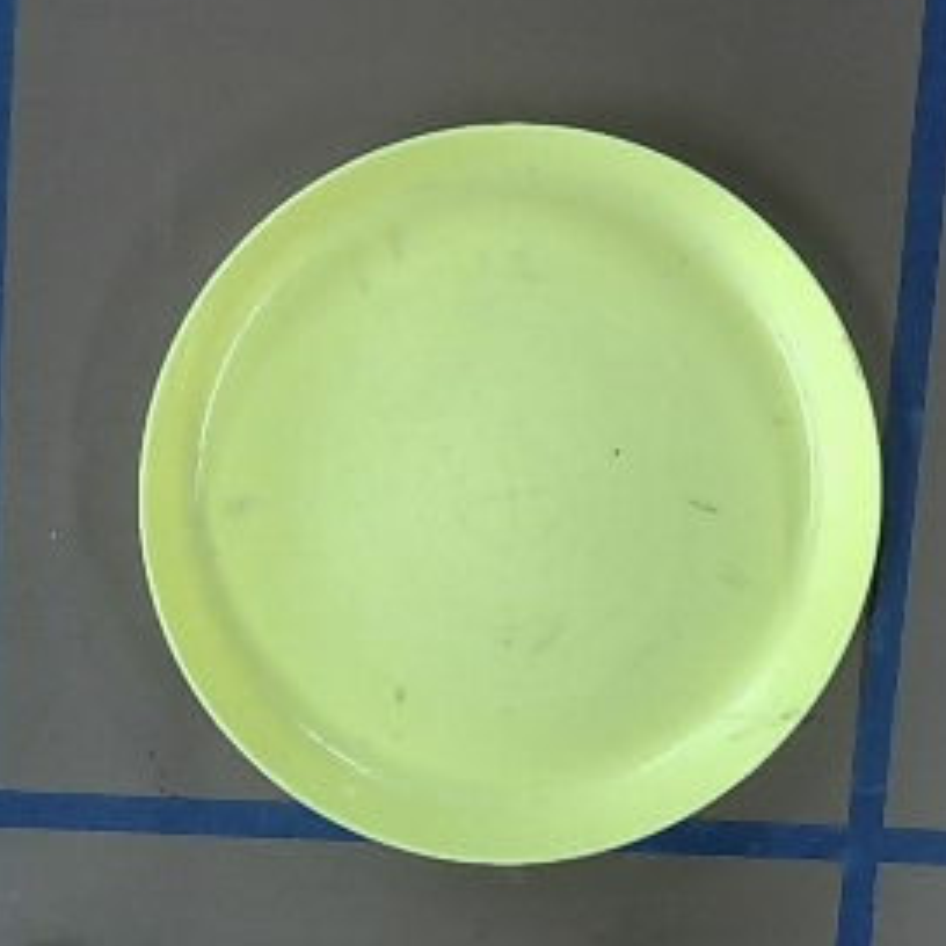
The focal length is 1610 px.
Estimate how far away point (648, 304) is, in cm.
40.9
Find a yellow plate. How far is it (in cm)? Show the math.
Position in the image: (512, 457)
Opposite edges: (140, 493), (878, 493)
Size in pixels = 878 - 140 = 738 px
Real size ~ 18.6 cm
Distance = focal length * real size / size in pixels = 1610 * 18.6 / 738 = 40.6 cm
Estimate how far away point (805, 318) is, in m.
0.406
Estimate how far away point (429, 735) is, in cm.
42.0
